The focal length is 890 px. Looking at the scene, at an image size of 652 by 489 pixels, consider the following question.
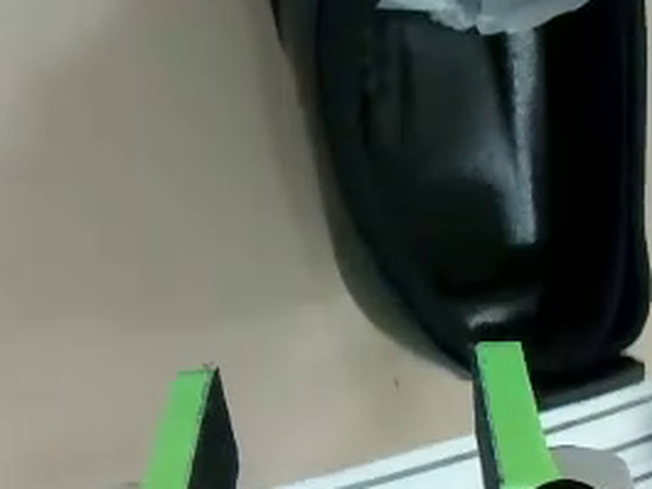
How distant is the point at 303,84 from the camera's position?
6.47 inches

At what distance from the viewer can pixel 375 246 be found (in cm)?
16.9

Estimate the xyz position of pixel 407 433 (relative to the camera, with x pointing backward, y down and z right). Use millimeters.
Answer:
(-293, 63, 27)

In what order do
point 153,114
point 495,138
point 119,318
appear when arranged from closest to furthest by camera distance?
1. point 495,138
2. point 153,114
3. point 119,318

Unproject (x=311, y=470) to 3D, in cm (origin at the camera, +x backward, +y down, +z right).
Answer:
(-28.9, 7.5, -0.5)

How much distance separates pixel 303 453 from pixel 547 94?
15.7cm

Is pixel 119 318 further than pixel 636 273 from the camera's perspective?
Yes

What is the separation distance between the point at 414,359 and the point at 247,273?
0.209 feet

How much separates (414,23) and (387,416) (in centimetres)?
16.2

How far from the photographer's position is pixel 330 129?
0.526 ft

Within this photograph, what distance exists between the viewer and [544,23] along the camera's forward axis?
0.546 feet

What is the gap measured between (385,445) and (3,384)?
0.407ft

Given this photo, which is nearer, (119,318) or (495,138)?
(495,138)

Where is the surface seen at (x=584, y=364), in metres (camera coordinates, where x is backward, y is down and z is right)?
(-0.180, 0.026, 0.054)

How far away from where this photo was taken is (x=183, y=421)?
13.0 centimetres

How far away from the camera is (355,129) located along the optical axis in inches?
6.29

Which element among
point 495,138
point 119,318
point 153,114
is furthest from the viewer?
point 119,318

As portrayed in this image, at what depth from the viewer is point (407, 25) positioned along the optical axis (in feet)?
0.518

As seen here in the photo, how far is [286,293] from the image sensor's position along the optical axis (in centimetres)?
26.2

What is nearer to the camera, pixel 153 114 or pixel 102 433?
pixel 153 114

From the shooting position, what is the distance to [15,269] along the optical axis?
240mm

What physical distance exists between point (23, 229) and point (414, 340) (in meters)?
0.116

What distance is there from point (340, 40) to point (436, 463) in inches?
14.32
